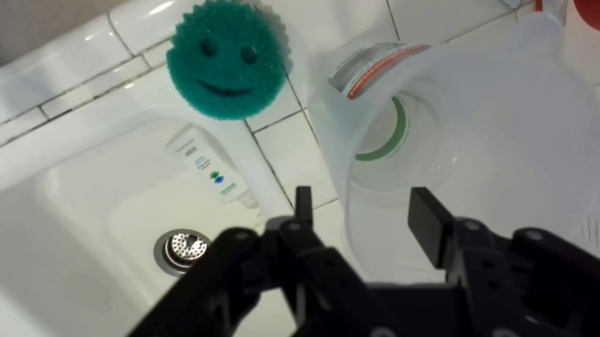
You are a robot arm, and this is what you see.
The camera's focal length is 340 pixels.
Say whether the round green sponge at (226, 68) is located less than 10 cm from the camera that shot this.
no
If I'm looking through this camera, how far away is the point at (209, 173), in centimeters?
approx. 51.3 cm
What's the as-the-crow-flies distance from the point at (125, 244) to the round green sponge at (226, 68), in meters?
approx. 0.463 m
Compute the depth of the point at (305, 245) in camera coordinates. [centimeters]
approx. 11.2 cm
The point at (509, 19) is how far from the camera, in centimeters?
approx. 32.7 cm
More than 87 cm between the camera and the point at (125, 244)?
no
